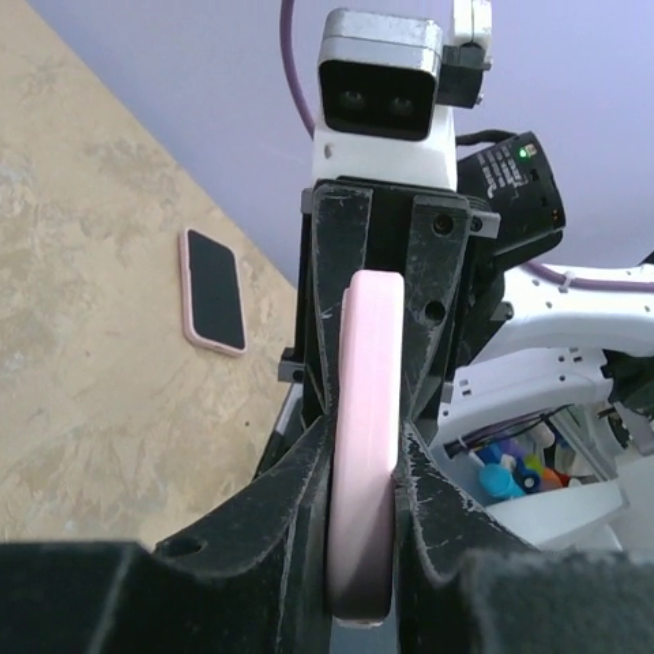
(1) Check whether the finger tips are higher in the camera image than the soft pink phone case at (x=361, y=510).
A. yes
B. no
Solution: A
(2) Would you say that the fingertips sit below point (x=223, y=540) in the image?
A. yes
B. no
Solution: B
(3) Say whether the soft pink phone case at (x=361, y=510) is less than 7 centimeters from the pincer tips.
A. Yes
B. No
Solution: A
